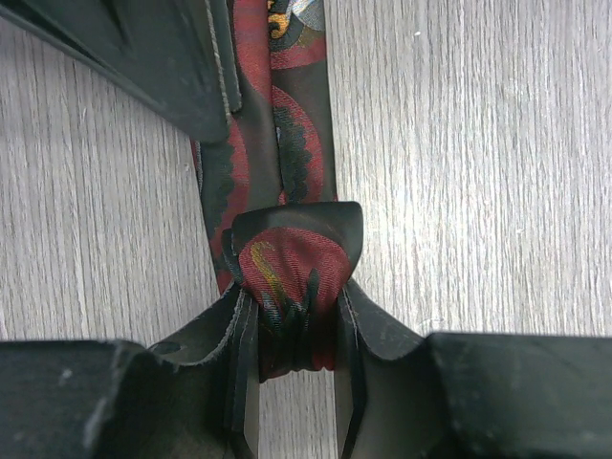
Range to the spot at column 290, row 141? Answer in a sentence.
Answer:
The camera is separated from the spot at column 290, row 141 by 5.8 inches.
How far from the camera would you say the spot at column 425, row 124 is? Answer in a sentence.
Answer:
The distance from the camera to the spot at column 425, row 124 is 6.2 inches.
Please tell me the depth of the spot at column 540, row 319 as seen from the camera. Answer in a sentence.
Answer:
From the viewpoint of this photo, the spot at column 540, row 319 is 6.3 inches away.
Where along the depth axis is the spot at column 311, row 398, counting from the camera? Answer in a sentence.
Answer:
Looking through the camera, the spot at column 311, row 398 is about 6.3 inches away.
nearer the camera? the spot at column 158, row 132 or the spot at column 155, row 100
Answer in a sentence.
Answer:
Checking the spot at column 158, row 132 against the spot at column 155, row 100, the one with less depth is the spot at column 155, row 100.
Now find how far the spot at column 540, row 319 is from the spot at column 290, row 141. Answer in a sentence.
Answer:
distance from the spot at column 290, row 141 to the spot at column 540, row 319 is roughly 5.1 inches
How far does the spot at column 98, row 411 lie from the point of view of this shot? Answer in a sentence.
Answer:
The spot at column 98, row 411 sits 1.2 inches from the camera.
